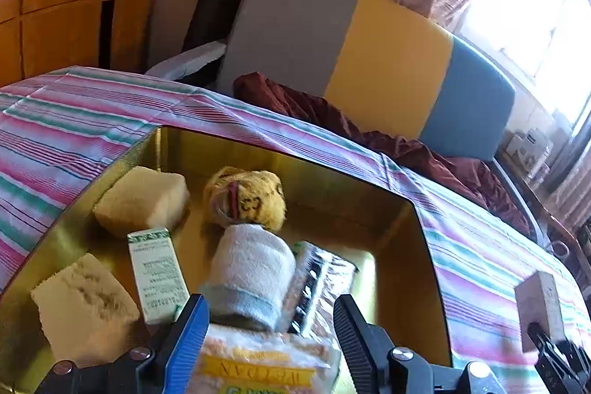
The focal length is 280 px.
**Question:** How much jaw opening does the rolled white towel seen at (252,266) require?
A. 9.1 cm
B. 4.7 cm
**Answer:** B.

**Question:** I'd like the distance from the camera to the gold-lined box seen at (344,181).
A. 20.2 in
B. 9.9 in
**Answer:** B.

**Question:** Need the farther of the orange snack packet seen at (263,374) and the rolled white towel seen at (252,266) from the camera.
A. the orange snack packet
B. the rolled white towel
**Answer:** B.

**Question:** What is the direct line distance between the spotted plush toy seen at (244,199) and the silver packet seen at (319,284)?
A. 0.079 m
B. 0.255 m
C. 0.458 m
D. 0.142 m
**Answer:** A.

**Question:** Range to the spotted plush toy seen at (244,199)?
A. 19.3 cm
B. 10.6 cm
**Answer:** A.

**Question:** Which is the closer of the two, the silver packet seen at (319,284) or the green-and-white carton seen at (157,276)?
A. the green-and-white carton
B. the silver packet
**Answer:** A.

